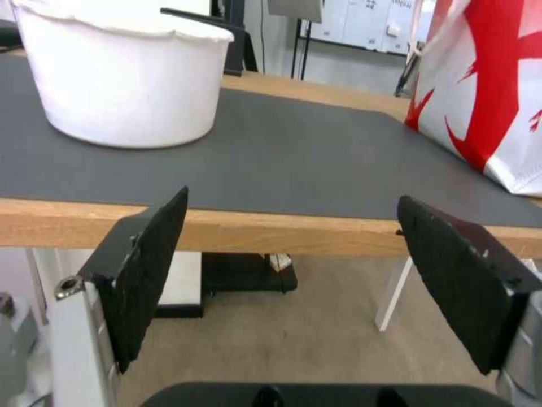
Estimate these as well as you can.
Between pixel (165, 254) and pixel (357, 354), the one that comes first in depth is pixel (165, 254).
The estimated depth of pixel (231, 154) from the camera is 13 inches.
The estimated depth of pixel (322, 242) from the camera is 10 inches.
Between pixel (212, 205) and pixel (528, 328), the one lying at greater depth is pixel (212, 205).
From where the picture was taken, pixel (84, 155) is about 11 inches away.
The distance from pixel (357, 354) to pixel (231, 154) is 41 inches.
